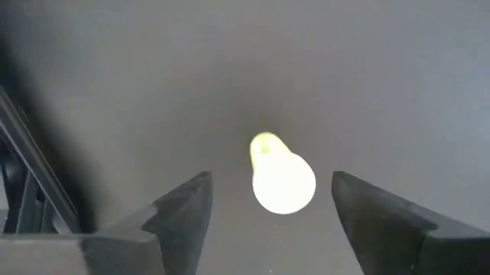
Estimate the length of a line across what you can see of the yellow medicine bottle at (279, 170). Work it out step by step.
Physical span ≈ 2.7 cm
Edges: (255, 196), (296, 154)
Apparent span = √((296 - 255)² + (196 - 154)²) = 59 px
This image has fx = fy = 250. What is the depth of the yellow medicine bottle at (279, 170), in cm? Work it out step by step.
Distance from the camera = focal length · physical span / apparent span = 250 · 2.7 / 59 = 11.4 cm
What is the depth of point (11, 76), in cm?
14.2
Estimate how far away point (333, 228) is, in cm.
19.3
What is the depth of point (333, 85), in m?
0.165
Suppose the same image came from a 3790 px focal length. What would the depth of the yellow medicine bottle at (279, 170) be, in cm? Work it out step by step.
Distance from the camera = focal length · physical span / apparent span = 3790 · 2.7 / 59 = 173.4 cm
